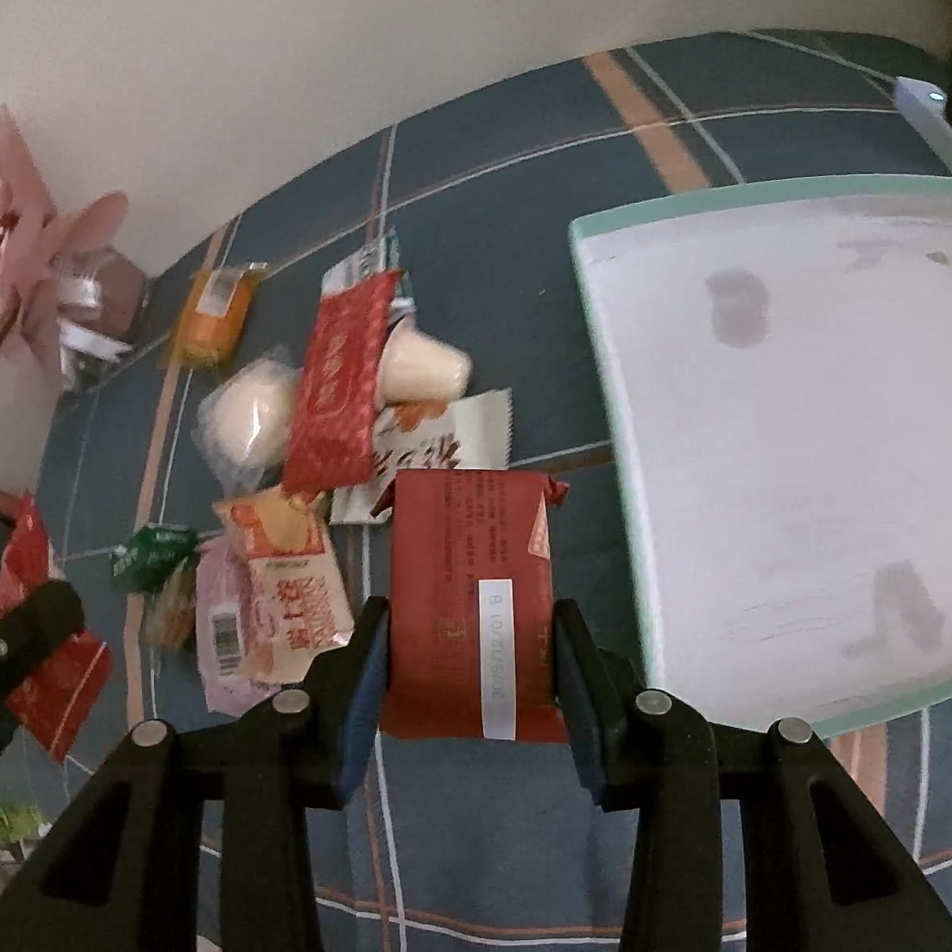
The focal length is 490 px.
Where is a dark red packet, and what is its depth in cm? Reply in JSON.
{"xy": [472, 579], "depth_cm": 10.6}
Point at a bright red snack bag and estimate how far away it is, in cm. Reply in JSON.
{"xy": [331, 426], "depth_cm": 22.2}
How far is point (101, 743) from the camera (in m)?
0.291
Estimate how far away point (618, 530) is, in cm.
18.8
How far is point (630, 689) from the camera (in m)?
0.078
